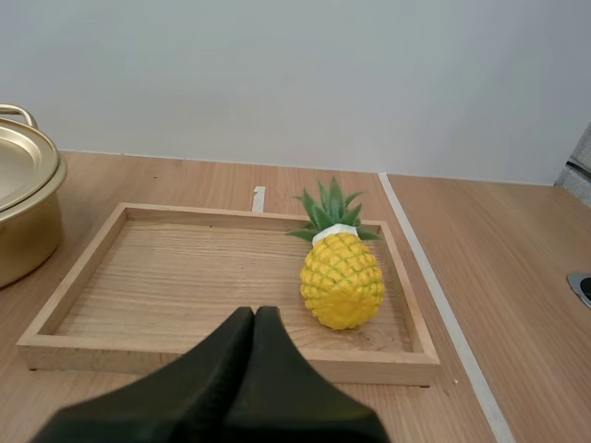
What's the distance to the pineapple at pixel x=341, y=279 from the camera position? About 8.9 in from the camera.
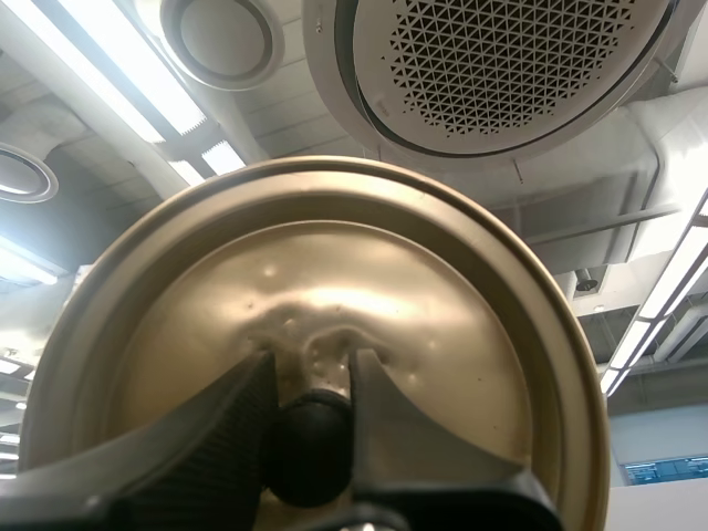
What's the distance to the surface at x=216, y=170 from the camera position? About 51.7 in from the camera.
